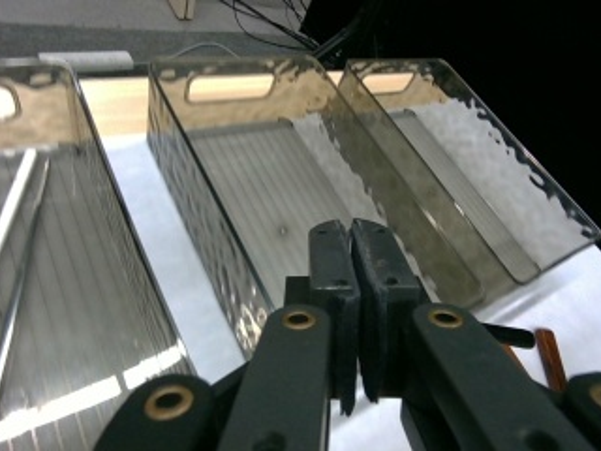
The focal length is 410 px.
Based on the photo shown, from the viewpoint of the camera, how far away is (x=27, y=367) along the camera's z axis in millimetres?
234

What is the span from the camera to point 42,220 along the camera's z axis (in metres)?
0.285

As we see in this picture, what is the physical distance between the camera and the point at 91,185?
1.022ft

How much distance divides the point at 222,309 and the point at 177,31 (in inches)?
62.11

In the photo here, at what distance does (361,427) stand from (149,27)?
165.2 cm

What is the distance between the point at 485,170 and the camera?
459 mm

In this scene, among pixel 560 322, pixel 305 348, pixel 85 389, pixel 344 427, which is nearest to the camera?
pixel 305 348

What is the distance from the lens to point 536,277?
0.405m

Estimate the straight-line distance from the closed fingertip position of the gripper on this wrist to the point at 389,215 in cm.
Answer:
23.8

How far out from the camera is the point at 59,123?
30.6 cm

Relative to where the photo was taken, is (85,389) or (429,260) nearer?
(85,389)

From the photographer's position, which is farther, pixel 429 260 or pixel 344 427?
pixel 429 260

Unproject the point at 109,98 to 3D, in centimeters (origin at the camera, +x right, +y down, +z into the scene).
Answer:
(-17.8, -11.9, 38.6)

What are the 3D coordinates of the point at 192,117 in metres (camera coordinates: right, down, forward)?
(-0.097, -0.097, 0.370)

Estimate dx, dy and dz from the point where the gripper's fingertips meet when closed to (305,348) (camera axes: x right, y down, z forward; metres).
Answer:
(-0.013, 0.012, -0.050)

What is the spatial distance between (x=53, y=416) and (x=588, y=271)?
1.724 feet

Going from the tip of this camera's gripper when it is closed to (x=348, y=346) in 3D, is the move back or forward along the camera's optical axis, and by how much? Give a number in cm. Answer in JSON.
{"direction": "back", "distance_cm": 3.3}

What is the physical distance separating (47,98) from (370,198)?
25.6 cm

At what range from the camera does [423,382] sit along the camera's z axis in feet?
0.229

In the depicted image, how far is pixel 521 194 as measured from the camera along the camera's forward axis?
429 mm

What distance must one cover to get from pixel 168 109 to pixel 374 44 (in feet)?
3.565

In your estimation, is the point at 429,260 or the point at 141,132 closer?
the point at 429,260

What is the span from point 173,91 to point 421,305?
1.042 ft

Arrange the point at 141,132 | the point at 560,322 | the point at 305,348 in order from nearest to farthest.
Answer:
the point at 305,348, the point at 141,132, the point at 560,322

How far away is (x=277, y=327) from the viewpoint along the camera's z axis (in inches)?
2.70

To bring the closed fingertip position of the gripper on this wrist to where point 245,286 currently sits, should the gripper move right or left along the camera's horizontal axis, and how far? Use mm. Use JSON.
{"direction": "left", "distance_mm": 47}

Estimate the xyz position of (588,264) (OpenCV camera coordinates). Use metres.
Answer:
(0.340, 0.046, 0.466)
